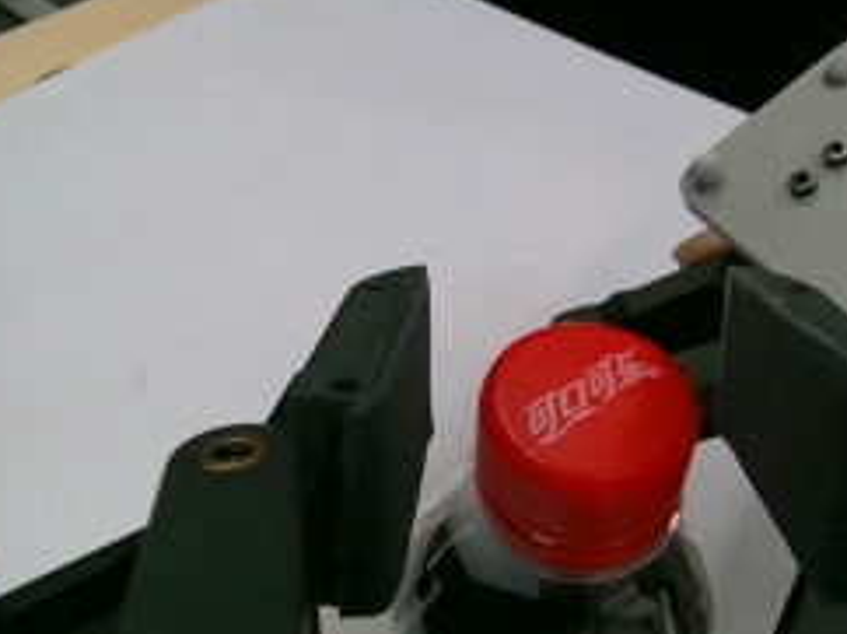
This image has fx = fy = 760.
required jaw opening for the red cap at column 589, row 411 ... 0.03 m
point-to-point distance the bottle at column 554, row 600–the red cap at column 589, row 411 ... 0.04 m
